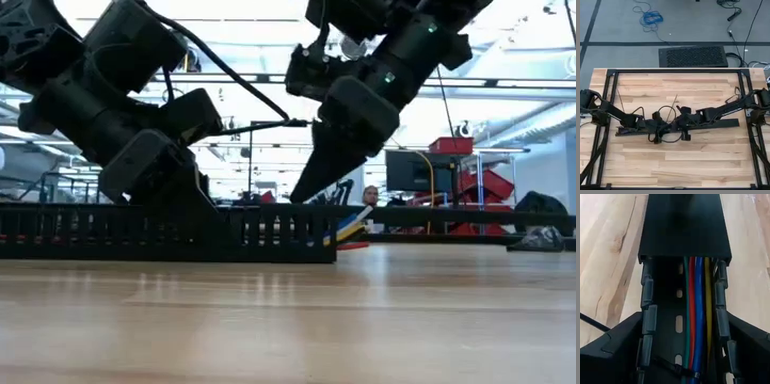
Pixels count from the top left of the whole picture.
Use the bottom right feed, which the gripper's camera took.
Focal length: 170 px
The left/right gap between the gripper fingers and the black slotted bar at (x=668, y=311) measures 0.009 m left.
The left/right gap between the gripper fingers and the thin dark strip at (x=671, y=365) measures 0.008 m left.
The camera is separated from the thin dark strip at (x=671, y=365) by 0.088 m.
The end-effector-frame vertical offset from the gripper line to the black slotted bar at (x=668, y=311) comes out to 0.009 m up.
